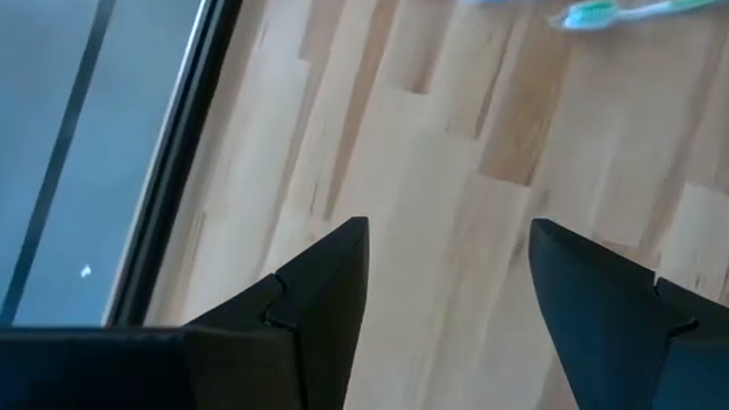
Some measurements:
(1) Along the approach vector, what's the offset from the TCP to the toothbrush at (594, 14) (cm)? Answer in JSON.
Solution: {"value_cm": 20.4}
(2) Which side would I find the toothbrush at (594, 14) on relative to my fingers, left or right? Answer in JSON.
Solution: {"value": "right"}
